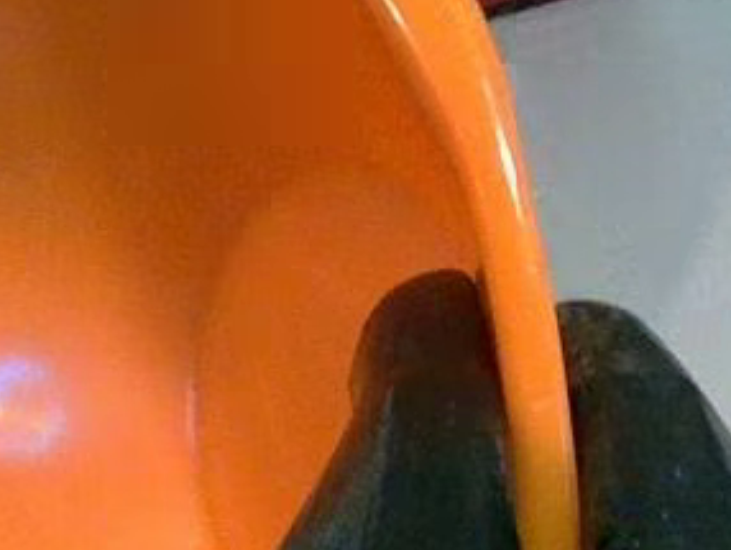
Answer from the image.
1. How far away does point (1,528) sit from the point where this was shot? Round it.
8 inches.
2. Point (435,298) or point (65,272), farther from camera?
Point (65,272).
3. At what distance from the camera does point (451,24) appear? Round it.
3 inches.
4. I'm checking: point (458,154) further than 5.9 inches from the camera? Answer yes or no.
No.
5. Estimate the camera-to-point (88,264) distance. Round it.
8 inches.
